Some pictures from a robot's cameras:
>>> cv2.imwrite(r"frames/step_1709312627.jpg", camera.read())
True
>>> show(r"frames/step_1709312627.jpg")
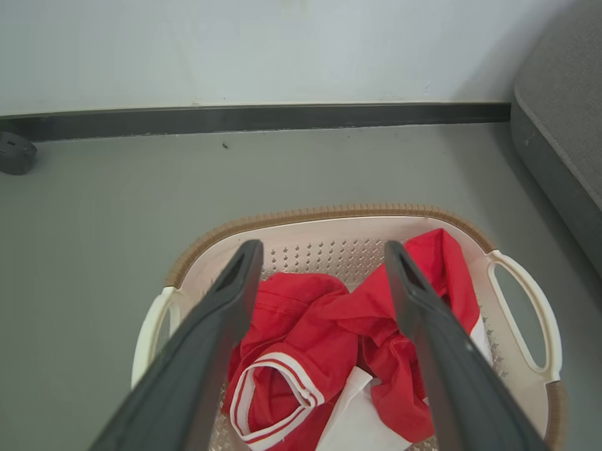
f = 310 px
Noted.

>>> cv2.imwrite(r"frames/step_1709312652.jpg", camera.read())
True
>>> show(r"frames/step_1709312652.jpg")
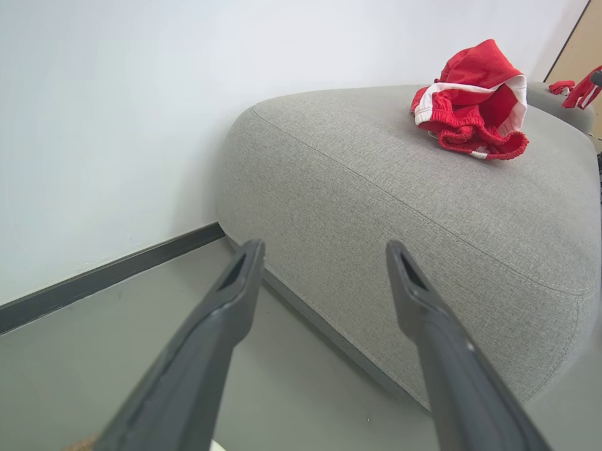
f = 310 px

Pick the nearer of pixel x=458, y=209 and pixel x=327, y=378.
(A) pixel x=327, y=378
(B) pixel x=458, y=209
(B) pixel x=458, y=209

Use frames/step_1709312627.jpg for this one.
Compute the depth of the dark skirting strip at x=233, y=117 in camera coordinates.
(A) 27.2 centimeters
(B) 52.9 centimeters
(B) 52.9 centimeters

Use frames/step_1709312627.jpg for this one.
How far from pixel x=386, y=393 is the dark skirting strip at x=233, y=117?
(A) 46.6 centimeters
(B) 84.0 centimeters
(A) 46.6 centimeters

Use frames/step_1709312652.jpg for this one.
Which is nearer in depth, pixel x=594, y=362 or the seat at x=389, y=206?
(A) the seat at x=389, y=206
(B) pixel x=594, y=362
(A) the seat at x=389, y=206

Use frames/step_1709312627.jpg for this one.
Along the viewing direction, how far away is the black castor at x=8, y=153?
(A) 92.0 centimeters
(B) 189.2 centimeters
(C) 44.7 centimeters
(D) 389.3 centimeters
(C) 44.7 centimeters

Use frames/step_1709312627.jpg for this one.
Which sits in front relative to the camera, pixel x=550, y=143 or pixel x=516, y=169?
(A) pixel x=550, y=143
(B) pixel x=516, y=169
(A) pixel x=550, y=143

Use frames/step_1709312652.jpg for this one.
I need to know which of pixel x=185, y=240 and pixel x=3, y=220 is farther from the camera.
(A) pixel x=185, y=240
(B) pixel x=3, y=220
(A) pixel x=185, y=240

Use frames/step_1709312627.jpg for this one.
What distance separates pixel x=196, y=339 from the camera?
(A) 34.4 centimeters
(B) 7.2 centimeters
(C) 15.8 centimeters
(B) 7.2 centimeters

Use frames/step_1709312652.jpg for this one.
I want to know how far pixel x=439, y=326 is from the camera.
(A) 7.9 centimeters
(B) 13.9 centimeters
(A) 7.9 centimeters

